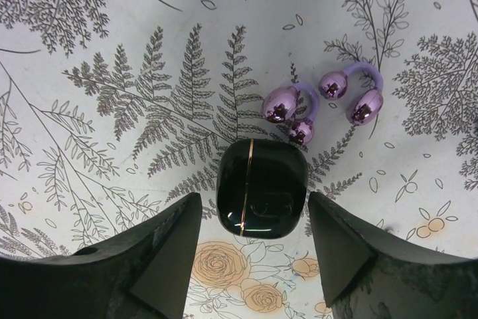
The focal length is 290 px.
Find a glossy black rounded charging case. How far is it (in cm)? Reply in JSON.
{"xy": [262, 181], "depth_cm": 13.2}
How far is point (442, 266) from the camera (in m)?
0.043
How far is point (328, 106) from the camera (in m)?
0.142
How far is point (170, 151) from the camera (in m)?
0.154
